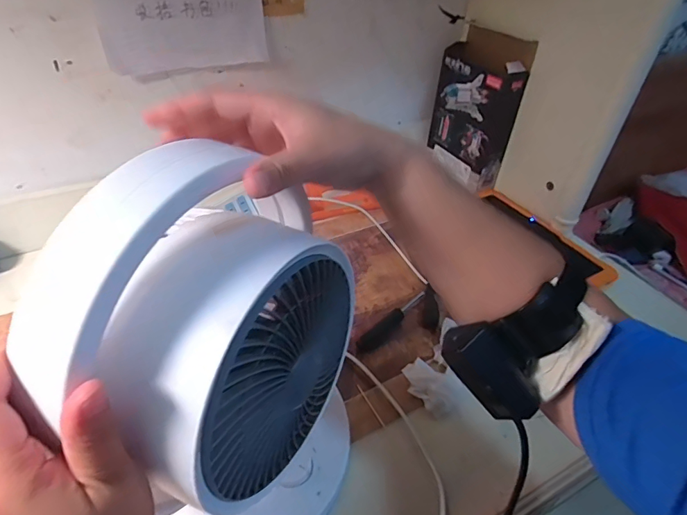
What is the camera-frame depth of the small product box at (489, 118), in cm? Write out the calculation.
Edges: (499, 32), (454, 176)
Physical size across the line of sight ≈ 26.9 cm
Size in the image = sqrt((499 - 454)^2 + (176 - 32)^2) = 151 px
Focal length ≈ 440 px
Depth = focal length * physical size / size in the image = 440 * 26.9 / 151 = 78.4 cm
